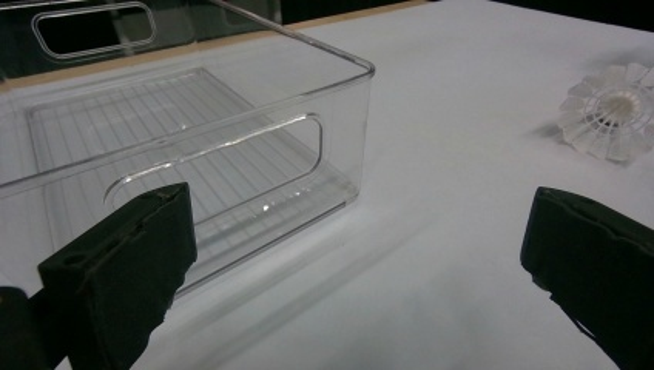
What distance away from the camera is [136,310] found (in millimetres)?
67

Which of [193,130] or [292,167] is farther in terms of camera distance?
[292,167]

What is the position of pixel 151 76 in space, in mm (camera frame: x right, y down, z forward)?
(-177, -110, 336)

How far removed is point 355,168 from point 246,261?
7.5 centimetres

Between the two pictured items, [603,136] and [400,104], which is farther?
[400,104]

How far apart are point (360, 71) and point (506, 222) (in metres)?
0.117

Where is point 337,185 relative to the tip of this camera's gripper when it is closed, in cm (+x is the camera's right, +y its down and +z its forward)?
(-0.4, -0.7, 7.1)

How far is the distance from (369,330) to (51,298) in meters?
0.114

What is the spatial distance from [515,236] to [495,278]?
0.034 m

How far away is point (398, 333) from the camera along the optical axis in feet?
0.457

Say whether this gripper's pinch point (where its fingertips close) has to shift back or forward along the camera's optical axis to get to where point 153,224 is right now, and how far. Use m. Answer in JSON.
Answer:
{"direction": "back", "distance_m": 0.042}

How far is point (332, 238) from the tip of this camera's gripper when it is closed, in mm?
67

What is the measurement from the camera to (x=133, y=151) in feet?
0.324

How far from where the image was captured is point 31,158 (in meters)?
0.231

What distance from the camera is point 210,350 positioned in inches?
5.24

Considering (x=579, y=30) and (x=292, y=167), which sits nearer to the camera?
(x=292, y=167)

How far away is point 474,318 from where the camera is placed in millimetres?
145

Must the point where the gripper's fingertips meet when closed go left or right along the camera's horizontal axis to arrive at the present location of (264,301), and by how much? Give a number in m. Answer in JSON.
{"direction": "left", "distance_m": 0.037}

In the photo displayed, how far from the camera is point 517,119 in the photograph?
276mm

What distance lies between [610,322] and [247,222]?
0.140 m

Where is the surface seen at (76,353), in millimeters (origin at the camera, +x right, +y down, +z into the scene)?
(-44, 30, 58)

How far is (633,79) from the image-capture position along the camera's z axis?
216 millimetres

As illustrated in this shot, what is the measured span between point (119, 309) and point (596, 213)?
99 millimetres

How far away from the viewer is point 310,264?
0.164m

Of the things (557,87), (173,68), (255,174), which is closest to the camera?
(255,174)

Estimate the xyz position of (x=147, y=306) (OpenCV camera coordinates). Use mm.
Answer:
(-38, 25, 70)

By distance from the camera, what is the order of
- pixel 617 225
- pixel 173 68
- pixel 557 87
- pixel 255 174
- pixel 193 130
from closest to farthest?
pixel 617 225, pixel 193 130, pixel 255 174, pixel 557 87, pixel 173 68
